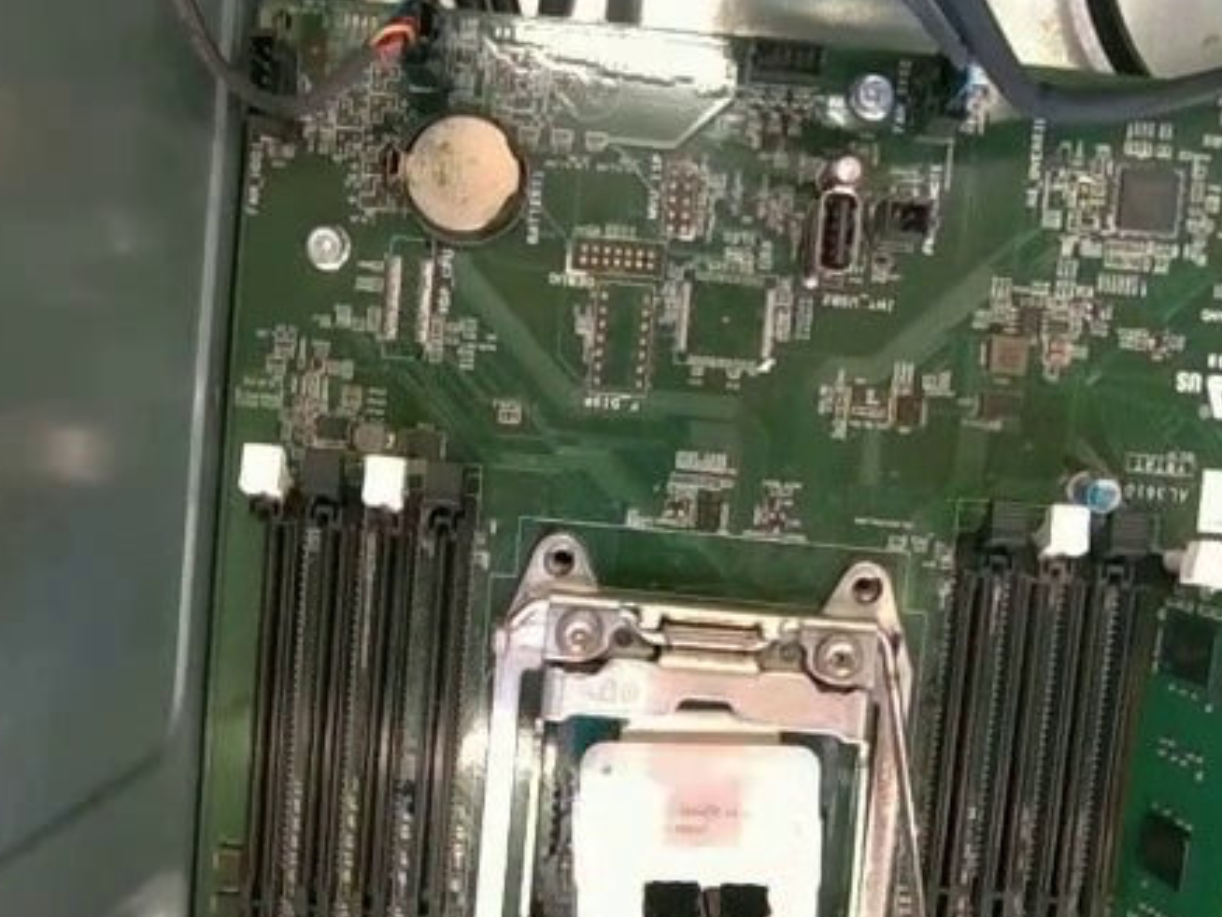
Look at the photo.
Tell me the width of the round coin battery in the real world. About 2.0 centimeters.
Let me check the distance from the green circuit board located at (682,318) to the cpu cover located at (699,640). About 5.8 centimeters.
